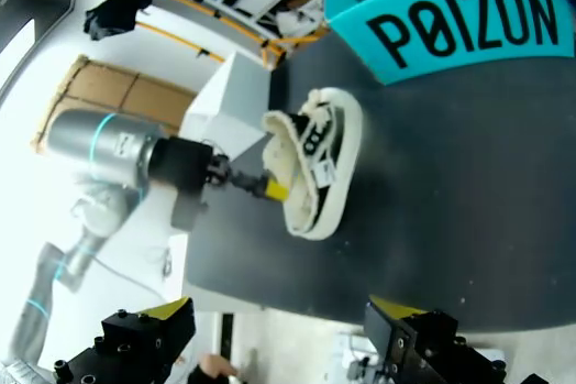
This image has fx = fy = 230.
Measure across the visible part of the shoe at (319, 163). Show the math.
Actual size ~ 13.8 cm
Edges: (264, 163), (354, 163)
Size in the image = 354 - 264 = 90 px
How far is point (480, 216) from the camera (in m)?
0.188
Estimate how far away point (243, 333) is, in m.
1.660
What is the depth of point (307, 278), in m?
0.363
